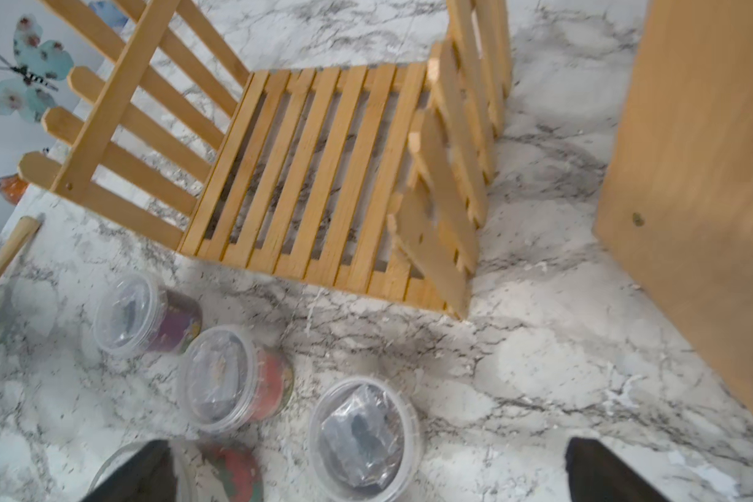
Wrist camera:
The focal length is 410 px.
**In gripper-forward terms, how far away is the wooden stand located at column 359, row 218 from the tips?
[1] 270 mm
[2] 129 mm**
1

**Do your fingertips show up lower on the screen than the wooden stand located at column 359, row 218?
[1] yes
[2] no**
1

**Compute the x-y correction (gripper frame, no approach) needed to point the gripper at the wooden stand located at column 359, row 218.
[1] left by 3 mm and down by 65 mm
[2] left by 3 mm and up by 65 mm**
1

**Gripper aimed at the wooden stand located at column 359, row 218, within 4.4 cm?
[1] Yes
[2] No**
2

